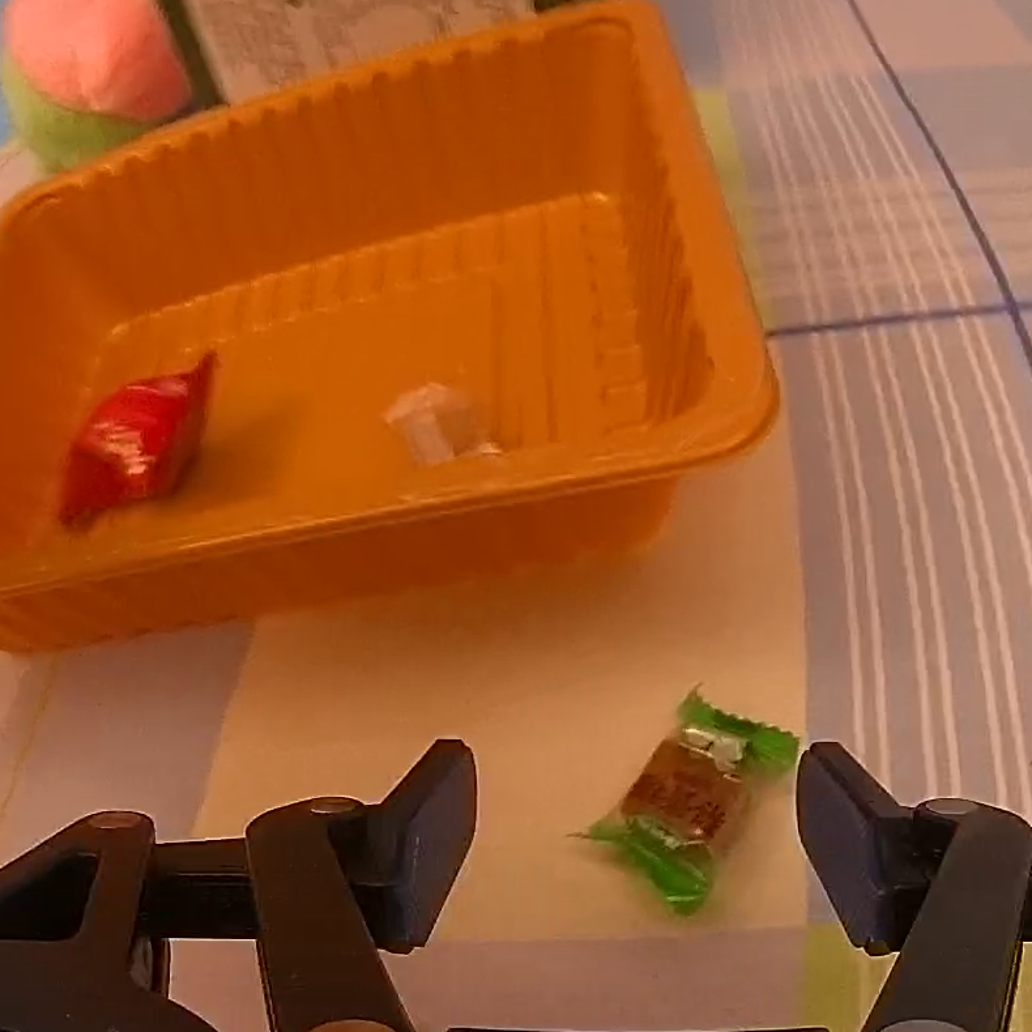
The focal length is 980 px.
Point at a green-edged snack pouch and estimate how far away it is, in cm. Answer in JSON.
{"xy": [686, 801], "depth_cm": 19.3}
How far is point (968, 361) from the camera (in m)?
0.265
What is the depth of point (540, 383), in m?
0.286
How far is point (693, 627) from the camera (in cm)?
22.7
